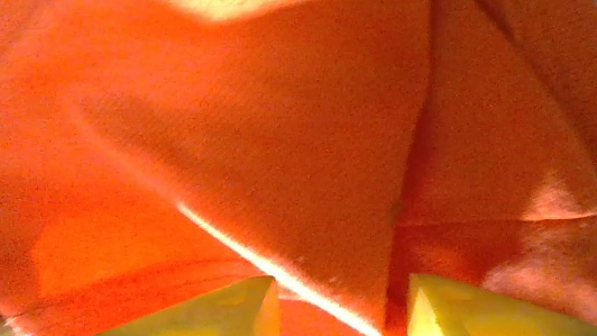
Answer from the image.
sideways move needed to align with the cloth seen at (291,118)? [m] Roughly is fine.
left: 0.01 metres
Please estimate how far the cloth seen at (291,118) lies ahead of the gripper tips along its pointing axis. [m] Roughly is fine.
0.02 metres
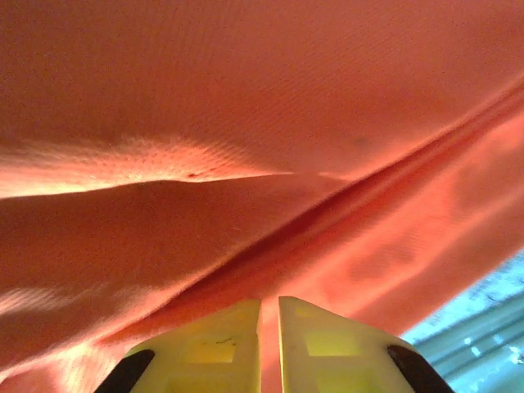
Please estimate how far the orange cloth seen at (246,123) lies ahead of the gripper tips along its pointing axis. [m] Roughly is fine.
0.01 metres
